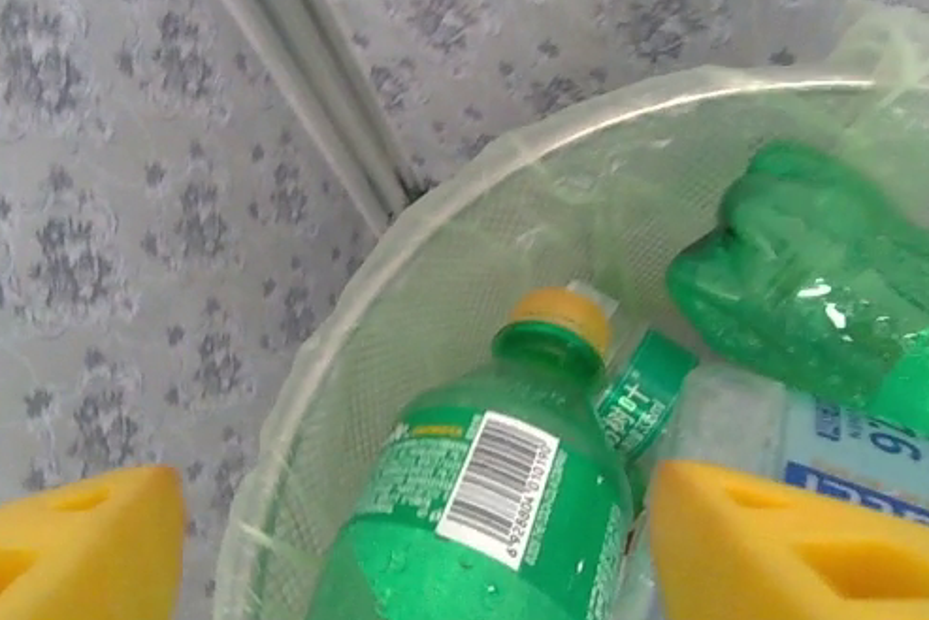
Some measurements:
[request] Lateral shift needed to align the end effector with the crumpled green bottle located at (828, 283) (centimetres)?
[reply] right by 10.5
[request] What's the distance from the claw tips to the blue-and-white label located at (894, 472) (centimetres)? Just the number.
[reply] 11.0
[request] If the end effector travels 18 centimeters straight along where it's pointed, does it stop short of the crumpled green bottle located at (828, 283)?
[reply] no
